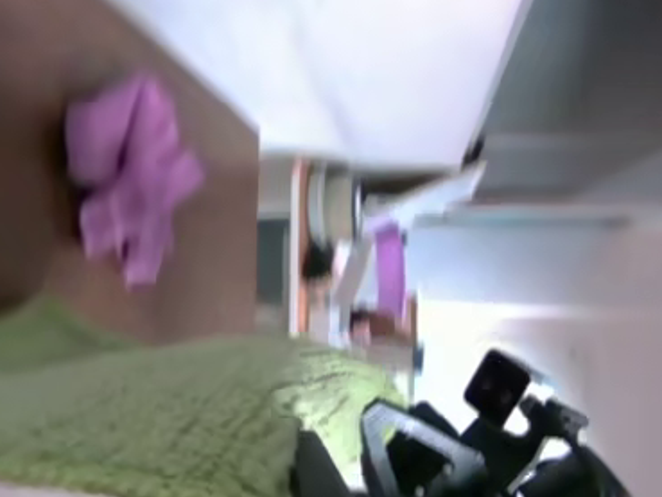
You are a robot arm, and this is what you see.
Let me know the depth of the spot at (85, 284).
45.5 centimeters
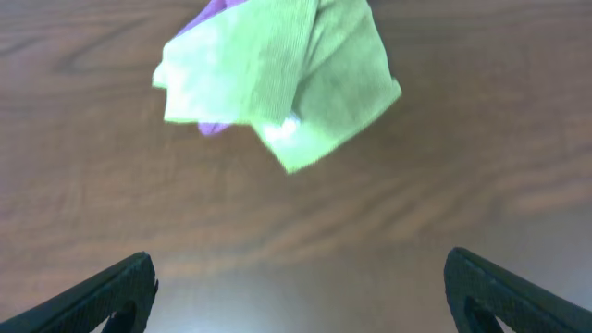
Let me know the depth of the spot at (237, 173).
29.3 centimeters
